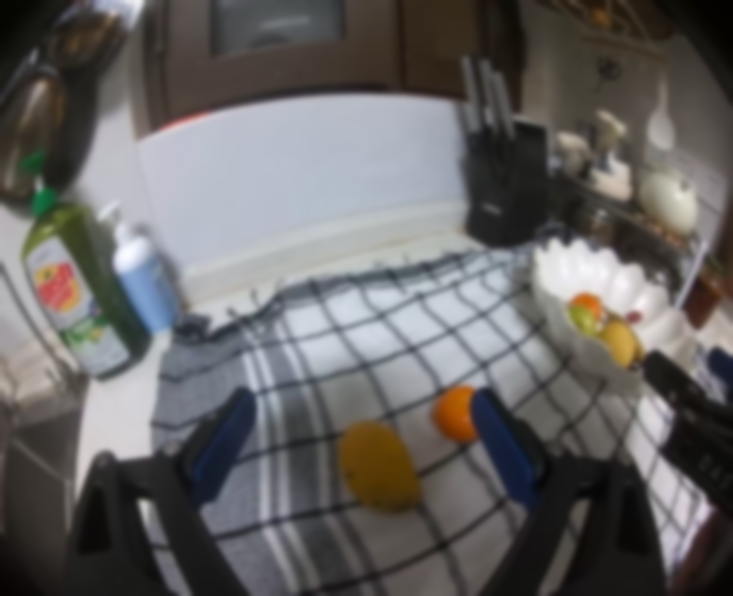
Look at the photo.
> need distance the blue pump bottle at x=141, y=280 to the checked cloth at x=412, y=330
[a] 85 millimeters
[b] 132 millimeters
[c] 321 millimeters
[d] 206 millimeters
[c]
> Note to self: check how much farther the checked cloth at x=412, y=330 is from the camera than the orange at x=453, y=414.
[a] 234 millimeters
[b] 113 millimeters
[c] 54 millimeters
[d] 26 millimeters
[b]
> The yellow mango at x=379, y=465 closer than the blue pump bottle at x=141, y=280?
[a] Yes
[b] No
[a]
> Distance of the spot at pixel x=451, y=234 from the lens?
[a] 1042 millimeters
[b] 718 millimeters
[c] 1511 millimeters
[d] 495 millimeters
[d]
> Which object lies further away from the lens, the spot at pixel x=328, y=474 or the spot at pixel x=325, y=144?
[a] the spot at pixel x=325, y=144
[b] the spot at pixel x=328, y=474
[a]
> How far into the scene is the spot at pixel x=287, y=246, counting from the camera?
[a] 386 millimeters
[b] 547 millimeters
[a]
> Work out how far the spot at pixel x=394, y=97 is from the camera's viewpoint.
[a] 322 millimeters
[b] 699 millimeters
[a]
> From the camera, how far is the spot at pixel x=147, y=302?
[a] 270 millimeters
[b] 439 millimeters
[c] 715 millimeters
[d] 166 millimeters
[a]
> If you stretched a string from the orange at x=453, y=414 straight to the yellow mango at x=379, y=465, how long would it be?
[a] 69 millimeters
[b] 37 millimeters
[a]
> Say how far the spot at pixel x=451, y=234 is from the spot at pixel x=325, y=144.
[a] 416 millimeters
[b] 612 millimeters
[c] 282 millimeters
[c]
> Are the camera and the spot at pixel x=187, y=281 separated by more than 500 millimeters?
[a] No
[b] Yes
[a]
